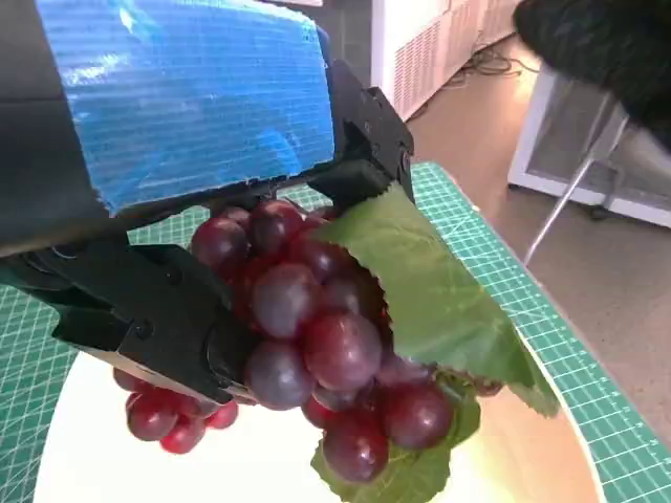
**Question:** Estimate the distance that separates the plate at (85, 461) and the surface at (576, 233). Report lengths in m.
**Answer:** 1.68

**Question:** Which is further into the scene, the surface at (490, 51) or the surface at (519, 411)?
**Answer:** surface at (490, 51)

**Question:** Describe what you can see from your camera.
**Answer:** A black gripper with blue tape on it is at a bunch of dark red grapes with green leaves. Below is a white surface with more grapes, resting on a green mat with grid lines. Beyond the table there is a brownish floor with white equipment and some cables.

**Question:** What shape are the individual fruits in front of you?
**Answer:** Round, like small balls

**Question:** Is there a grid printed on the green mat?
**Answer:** Yes, it has grid lines

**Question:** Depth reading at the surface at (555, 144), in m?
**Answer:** 1.53

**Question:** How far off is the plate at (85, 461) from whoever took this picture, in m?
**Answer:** 0.19

